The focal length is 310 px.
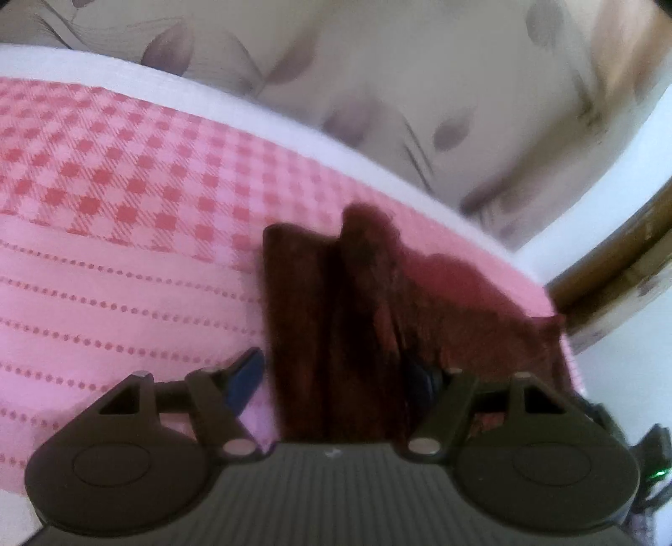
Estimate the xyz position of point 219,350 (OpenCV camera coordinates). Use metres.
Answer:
(-0.058, 0.037, 0.150)

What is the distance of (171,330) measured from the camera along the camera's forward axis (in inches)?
5.49

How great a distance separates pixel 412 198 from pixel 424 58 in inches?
7.49

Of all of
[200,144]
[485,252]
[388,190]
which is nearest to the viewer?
[200,144]

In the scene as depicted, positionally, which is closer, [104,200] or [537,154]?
[104,200]

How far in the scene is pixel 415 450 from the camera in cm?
5.7

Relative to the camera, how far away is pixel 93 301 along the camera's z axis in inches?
4.71

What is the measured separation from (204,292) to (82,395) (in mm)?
88

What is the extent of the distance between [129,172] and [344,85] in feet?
0.83

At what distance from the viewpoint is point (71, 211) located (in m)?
0.13

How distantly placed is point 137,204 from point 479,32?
395 millimetres

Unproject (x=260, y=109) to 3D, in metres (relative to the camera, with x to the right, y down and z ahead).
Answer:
(-0.080, -0.186, 0.303)

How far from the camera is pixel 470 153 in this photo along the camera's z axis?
16.73 inches

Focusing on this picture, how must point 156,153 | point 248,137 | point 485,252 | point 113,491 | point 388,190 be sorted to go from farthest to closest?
point 485,252 > point 388,190 > point 248,137 > point 156,153 > point 113,491

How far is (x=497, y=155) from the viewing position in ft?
1.41

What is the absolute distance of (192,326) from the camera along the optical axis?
14.8cm

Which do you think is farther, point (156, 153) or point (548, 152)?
point (548, 152)

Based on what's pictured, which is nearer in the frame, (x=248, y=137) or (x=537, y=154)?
(x=248, y=137)

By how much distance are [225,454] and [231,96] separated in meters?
0.34

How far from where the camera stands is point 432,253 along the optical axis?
1.145ft

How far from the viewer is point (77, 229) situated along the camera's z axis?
129 millimetres

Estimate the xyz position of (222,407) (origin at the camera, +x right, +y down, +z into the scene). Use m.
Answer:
(-0.029, 0.034, 0.073)

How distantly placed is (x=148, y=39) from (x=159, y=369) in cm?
31.9
